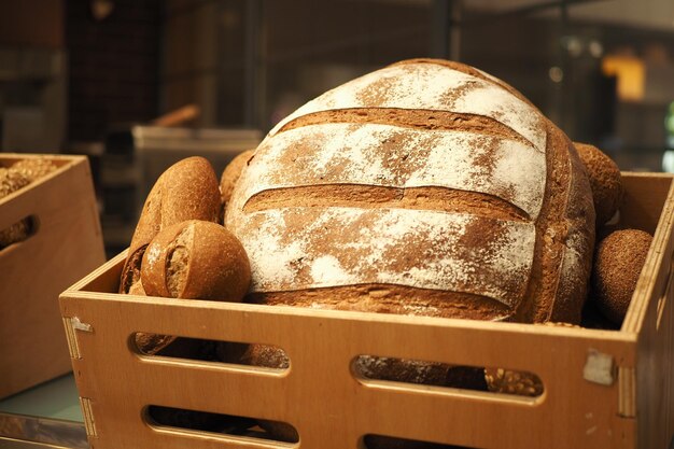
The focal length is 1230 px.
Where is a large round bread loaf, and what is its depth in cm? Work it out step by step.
Position in the image: (420, 201)
Edges: (236, 192), (591, 211)
Size in the image = √((591 - 236)² + (211 - 192)²) = 356 px
Physical size ≈ 31.3 cm
Depth = focal length · physical size / size in the image = 1230 · 31.3 / 356 = 108.1 cm
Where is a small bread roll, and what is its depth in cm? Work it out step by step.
Position in the image: (172, 208)
Edges: (120, 292), (209, 163)
Size in the image = √((209 - 120)² + (292 - 163)²) = 157 px
Physical size ≈ 14.8 cm
Depth = focal length · physical size / size in the image = 1230 · 14.8 / 157 = 115.9 cm
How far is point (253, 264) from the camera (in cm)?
109.2
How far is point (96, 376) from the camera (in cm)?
102.2
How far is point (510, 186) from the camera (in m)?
1.068
